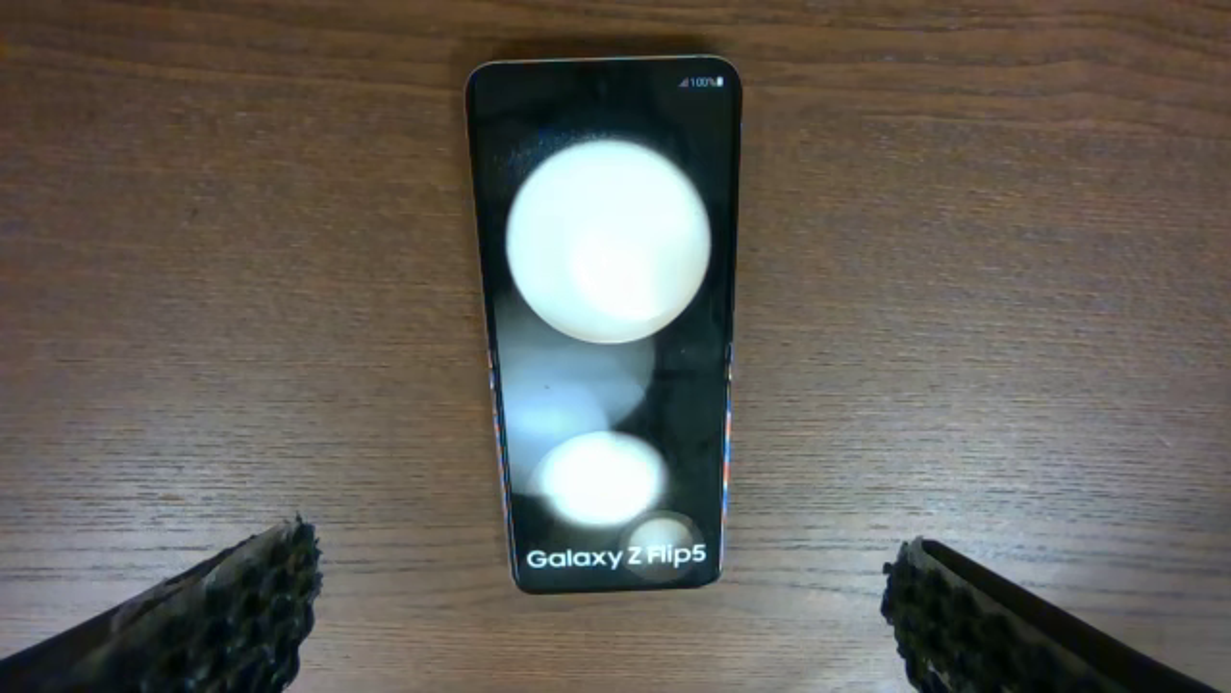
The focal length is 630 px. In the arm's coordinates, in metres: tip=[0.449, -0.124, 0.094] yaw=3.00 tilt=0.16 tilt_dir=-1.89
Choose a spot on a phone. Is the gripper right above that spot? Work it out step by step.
Phone: pixel (604, 135)
Where the gripper would land: (604, 368)
Error right in the picture ≈ 0.000 m
Error up in the picture ≈ 0.065 m
Picture right, in the arm's axes = (cos(yaw), sin(yaw)) = (cos(3.00), sin(3.00)) = (-0.990, 0.141)
Picture up, in the arm's axes = (-sin(yaw), cos(yaw)) = (-0.141, -0.990)
Move = error right × picture right + error up × picture up = 0.000 × (-0.990, 0.141) + 0.065 × (-0.141, -0.990) = (-0.009, -0.064) m
New position = tip + move = (0.449, -0.124) + (-0.009, -0.064) = (0.440, -0.188) m
Length of the move = √((-0.009)² + (-0.064)²) = 0.065 m
Lined up (within 0.02 m)? 0.065 ≥ 0.02, so no
